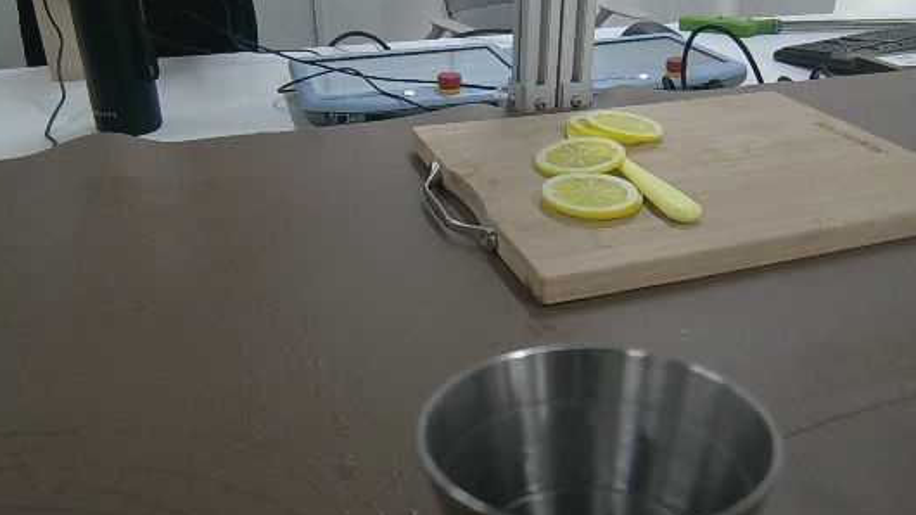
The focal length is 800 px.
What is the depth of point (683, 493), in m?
0.176
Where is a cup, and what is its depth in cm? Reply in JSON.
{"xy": [602, 477], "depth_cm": 18.3}
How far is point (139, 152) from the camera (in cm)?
57.0
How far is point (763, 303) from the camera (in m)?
0.417
